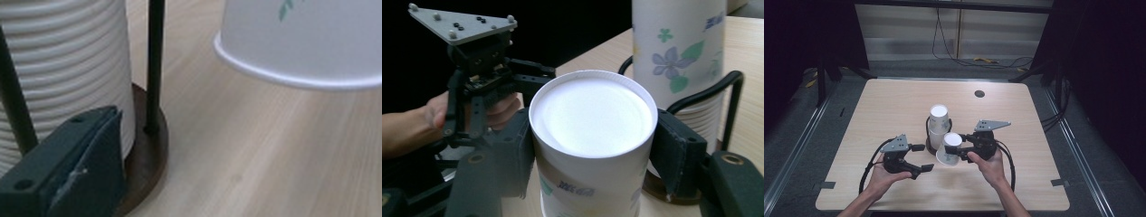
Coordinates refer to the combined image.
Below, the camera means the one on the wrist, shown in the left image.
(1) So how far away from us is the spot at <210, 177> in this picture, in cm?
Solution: 21.7 centimetres
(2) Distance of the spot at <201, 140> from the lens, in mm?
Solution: 235 millimetres
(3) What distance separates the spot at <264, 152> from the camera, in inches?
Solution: 9.1 inches
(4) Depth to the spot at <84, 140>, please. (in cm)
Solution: 8.3 centimetres
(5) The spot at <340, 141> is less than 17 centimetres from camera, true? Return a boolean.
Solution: false
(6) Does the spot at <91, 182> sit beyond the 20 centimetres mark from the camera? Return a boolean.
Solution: false
